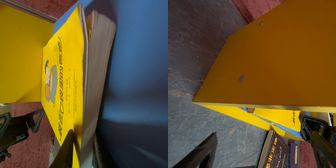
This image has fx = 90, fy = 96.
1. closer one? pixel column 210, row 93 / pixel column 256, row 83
pixel column 256, row 83
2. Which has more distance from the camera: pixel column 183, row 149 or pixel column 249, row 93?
pixel column 183, row 149
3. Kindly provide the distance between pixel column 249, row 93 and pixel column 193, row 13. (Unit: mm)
243 millimeters
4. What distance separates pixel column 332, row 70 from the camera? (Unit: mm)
66 millimeters
